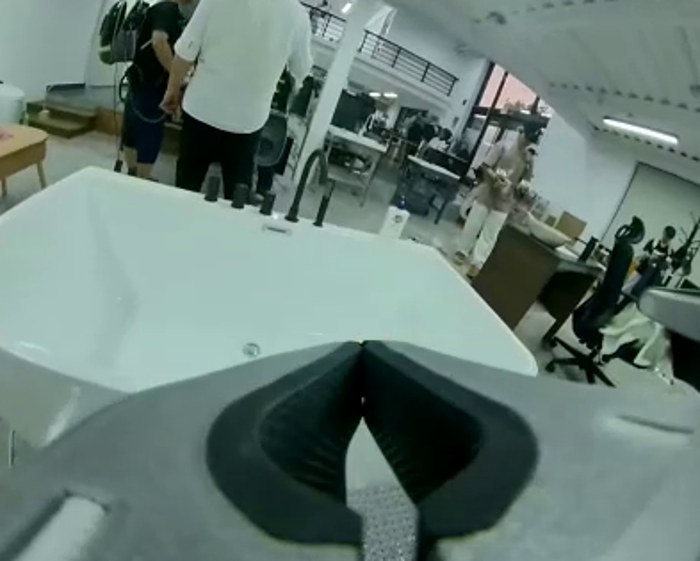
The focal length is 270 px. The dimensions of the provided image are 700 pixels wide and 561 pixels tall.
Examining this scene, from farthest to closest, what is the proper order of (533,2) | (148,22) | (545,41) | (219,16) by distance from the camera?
(545,41), (533,2), (148,22), (219,16)

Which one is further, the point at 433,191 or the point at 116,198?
the point at 433,191

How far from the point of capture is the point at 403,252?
110.2 cm

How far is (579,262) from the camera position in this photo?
1376 millimetres

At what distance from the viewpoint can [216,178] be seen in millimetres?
830

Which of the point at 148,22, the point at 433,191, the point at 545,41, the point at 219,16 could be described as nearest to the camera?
the point at 219,16

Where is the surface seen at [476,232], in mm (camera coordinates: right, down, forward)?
(1322, -462, 2619)

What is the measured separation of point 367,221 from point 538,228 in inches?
68.81

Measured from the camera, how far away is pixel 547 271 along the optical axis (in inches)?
52.98

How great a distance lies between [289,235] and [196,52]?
0.91 meters

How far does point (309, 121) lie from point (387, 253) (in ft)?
7.97

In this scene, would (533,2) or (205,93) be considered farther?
(533,2)

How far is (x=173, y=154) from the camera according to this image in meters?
2.41

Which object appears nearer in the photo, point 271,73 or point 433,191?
point 271,73

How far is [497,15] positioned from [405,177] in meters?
2.26

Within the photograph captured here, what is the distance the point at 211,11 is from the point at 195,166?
0.71 meters

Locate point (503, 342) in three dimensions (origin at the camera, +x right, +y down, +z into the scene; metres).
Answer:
(0.468, 0.211, 0.786)

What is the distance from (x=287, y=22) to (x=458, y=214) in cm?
403.7

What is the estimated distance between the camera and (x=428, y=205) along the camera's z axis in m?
3.78

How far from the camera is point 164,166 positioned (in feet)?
6.89

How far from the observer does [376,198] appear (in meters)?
3.60

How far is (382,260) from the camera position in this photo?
103.6cm

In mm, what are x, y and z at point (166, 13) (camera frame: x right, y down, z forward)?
(-1073, -1393, 855)
